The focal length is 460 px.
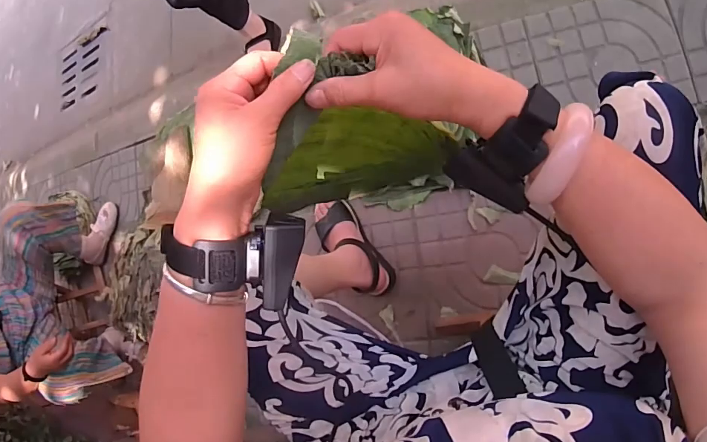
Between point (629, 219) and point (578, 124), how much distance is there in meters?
0.072

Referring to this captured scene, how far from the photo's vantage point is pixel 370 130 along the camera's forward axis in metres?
0.481

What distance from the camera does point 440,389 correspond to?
498 millimetres

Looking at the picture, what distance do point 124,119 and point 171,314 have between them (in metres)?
1.314

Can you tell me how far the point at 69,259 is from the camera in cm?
132.2

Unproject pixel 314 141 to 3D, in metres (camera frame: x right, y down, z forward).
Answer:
(-0.042, -0.084, 0.479)

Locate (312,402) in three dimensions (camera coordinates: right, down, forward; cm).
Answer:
(-4.4, 20.4, 48.1)

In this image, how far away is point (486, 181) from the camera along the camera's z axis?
1.086 ft

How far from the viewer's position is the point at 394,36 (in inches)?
11.36

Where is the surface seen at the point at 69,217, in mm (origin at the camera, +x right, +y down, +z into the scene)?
(-824, 17, 1146)

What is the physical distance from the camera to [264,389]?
0.492 metres

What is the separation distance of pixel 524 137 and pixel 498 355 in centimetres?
26.9

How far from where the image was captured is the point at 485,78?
0.279 metres

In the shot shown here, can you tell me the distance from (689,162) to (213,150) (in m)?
0.355

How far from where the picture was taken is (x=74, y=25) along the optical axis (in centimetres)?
163.9

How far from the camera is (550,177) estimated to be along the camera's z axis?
28.1 cm

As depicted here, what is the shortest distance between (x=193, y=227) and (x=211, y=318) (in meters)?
0.065

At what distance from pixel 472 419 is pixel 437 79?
231 mm
